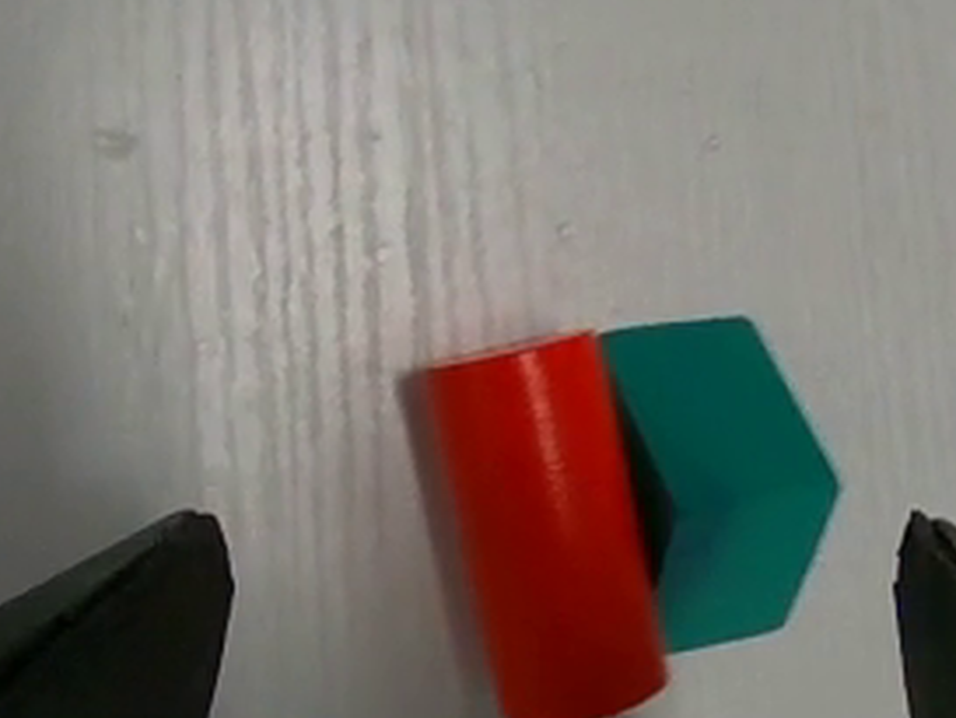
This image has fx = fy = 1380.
If the arm adds an item to the left end of the row formed by the red cylinder at [541, 530] and the teal angular block at [730, 478], which one does it go next to, the red cylinder at [541, 530] or the teal angular block at [730, 478]?
(a) the teal angular block
(b) the red cylinder
b
Seen from behind a backlit sign showing this photo, does the red cylinder at [541, 530] appear to the right or left of the teal angular block at [730, 478]?
(a) right
(b) left
a
